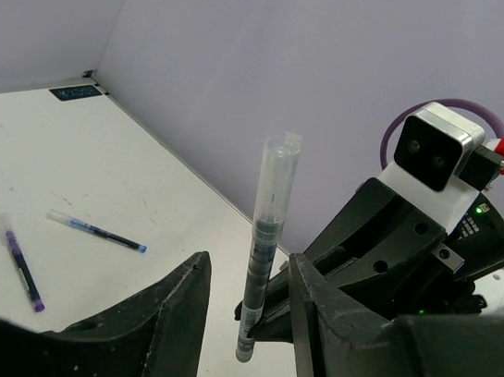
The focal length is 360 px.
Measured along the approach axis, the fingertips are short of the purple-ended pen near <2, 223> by 7.9 inches.
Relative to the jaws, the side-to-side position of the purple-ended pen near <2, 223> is 12.7 inches left.
